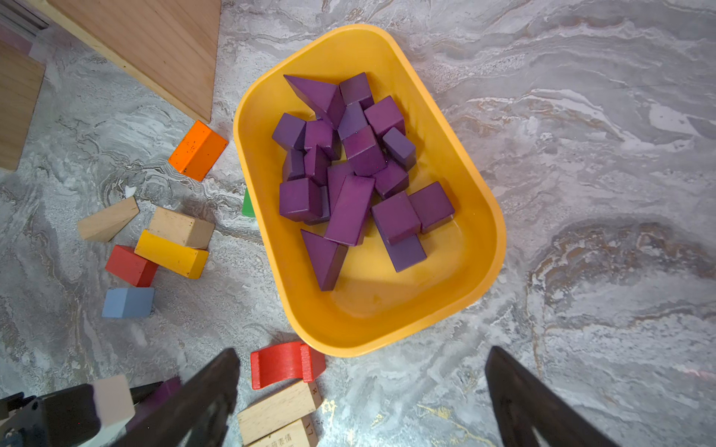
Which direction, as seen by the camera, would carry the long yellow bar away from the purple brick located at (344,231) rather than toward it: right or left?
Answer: Left.
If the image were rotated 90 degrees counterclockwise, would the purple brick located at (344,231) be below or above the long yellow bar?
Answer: Above.
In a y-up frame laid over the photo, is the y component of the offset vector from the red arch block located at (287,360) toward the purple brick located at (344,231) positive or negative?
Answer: Positive.
